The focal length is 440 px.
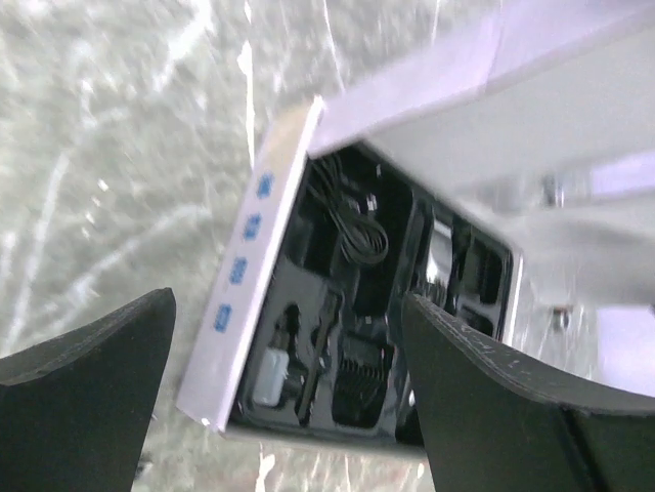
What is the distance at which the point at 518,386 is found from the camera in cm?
7.4

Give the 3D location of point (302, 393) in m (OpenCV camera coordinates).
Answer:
(-0.016, 0.090, 0.270)

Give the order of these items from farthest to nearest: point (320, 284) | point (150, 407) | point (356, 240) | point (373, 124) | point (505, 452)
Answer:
point (356, 240) > point (320, 284) > point (373, 124) > point (150, 407) > point (505, 452)

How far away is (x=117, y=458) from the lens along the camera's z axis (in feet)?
0.332

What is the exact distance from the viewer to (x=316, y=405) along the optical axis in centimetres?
27.6

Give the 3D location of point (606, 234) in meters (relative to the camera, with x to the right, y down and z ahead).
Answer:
(0.207, -0.009, 0.337)

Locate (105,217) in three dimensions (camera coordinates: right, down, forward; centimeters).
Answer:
(-12.9, -1.6, 25.0)

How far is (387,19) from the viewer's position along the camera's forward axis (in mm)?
413

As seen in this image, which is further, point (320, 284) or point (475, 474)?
point (320, 284)

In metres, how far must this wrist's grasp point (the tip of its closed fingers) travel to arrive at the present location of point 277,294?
0.115

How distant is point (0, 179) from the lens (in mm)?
218

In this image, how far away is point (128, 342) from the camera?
0.107 meters

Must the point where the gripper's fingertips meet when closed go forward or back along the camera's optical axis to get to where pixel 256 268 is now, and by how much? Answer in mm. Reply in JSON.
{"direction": "forward", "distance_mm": 106}

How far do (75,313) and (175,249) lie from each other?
68 millimetres

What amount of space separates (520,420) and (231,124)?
0.280 m

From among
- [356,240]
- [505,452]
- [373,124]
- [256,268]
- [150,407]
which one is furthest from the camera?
[356,240]

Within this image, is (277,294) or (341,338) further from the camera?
(341,338)

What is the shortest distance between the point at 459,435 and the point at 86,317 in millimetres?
221

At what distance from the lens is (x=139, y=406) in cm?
11.5

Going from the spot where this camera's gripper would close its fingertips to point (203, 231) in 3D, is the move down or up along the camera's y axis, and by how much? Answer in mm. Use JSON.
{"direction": "up", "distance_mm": 28}

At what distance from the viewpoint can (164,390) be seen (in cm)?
26.8

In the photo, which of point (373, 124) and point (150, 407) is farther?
point (373, 124)

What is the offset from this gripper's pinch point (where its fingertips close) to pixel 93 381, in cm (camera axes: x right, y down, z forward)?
(-3.5, 1.0, -6.0)

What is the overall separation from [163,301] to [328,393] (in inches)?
6.95

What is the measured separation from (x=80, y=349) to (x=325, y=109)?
0.221m

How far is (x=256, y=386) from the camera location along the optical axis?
0.248m

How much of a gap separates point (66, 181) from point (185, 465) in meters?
0.188
